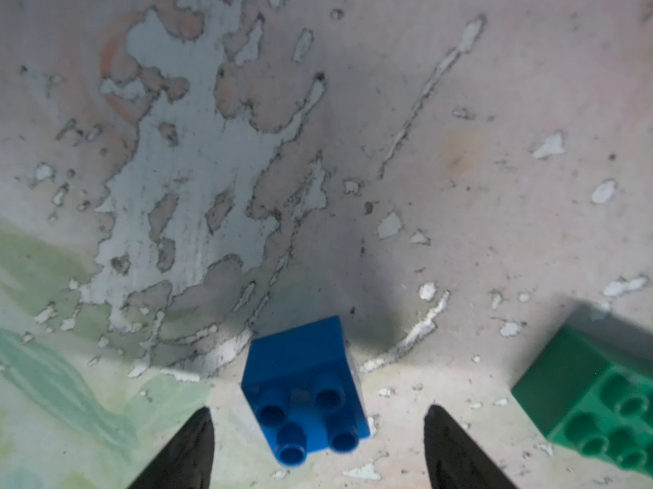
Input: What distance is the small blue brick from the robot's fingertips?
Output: About 15 mm.
